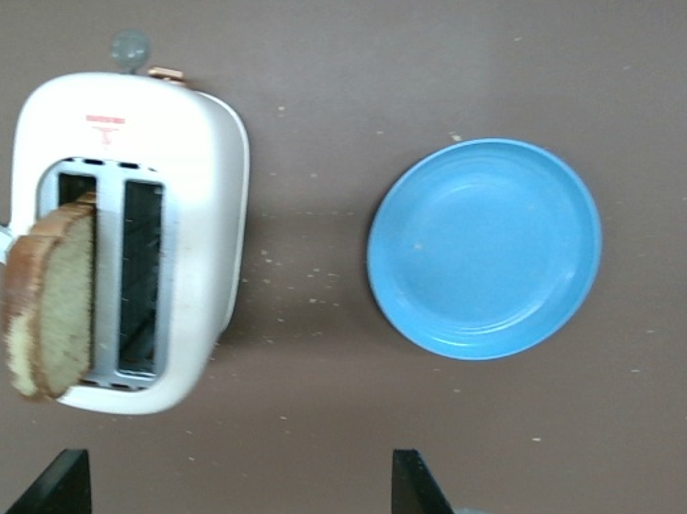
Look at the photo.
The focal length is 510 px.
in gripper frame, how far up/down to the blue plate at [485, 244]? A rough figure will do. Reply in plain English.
In the gripper frame, the vertical correction needed to align with the blue plate at [485, 244] is 6 centimetres up.
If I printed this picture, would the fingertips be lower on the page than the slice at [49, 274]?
Yes.
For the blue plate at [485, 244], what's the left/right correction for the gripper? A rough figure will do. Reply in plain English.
20 centimetres right, roughly.
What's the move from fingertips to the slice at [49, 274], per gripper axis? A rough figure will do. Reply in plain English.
That's 11 centimetres left, 5 centimetres up and 10 centimetres forward.
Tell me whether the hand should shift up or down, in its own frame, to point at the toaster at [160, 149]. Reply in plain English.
In the gripper's frame, pointing straight at the toaster at [160, 149] requires the gripper to move up.
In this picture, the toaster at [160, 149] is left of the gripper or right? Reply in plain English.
I'd say left.
